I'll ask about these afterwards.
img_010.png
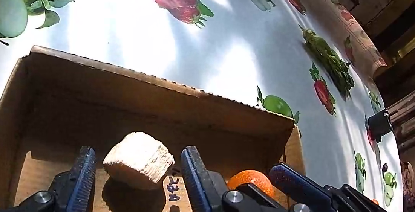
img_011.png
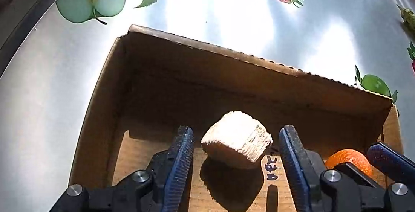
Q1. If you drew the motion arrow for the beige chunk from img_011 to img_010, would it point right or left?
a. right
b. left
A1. b

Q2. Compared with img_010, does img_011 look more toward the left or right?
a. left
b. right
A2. a

